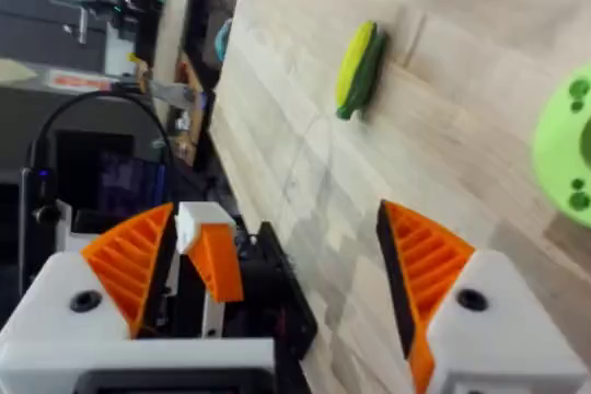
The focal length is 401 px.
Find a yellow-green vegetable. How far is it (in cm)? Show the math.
Location: (359, 65)
Opposite edges: (342, 65), (378, 76)
Apparent span = sqrt((378 - 342)^2 + (76 - 65)^2) = 38 px
True span: about 3.8 cm
Distance from the camera = focal length * true span / apparent span = 401 * 3.8 / 38 = 40.1 cm
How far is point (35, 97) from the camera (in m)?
3.081
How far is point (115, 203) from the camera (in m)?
1.252
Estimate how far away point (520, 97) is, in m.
0.257
